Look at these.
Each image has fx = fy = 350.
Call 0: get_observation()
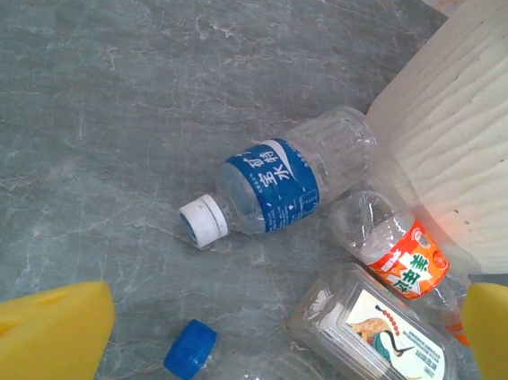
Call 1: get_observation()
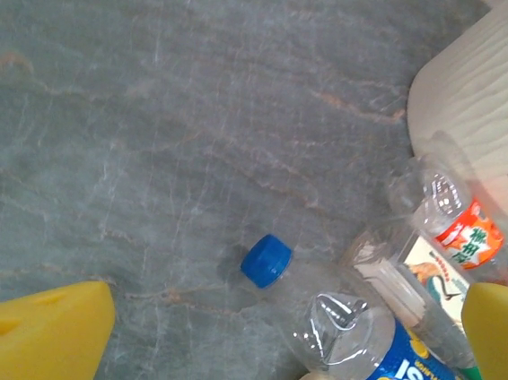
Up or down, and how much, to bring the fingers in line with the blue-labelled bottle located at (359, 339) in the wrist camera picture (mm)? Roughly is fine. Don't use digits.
Down: one hundred six millimetres.

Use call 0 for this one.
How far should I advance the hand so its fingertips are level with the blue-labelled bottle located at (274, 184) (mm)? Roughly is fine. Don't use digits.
One hundred thirty-five millimetres.

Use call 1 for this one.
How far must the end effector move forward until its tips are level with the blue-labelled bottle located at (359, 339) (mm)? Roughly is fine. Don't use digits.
Seventy-two millimetres.

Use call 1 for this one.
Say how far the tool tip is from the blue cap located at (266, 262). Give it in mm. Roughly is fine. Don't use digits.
One hundred fourteen millimetres.

